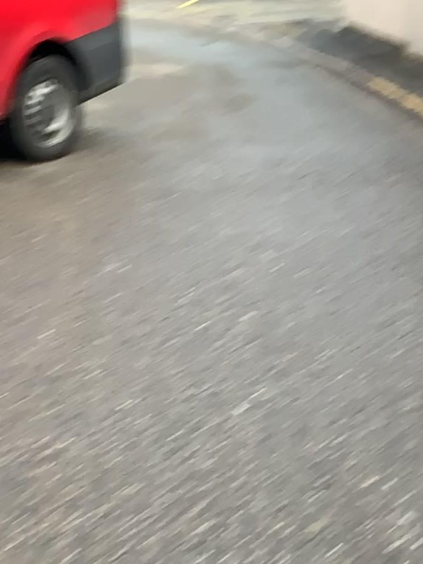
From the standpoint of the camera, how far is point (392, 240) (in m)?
4.70

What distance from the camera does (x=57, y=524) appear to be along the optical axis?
241 cm

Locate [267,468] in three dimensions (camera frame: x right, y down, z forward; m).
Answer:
(0.15, 0.50, 2.65)

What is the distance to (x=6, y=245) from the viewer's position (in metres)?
4.71

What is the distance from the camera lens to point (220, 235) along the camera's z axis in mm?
4808

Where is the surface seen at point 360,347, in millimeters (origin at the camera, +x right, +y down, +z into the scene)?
(521, 230, 3454)

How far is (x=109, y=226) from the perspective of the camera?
5.00m

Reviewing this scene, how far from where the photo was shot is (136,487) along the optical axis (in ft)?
8.45

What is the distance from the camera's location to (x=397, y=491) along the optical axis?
2.52m

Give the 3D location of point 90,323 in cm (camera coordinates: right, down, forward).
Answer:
(-46, 16, 372)

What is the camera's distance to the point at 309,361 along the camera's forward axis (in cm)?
334

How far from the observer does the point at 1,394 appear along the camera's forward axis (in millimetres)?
3125

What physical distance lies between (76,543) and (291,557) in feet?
1.67
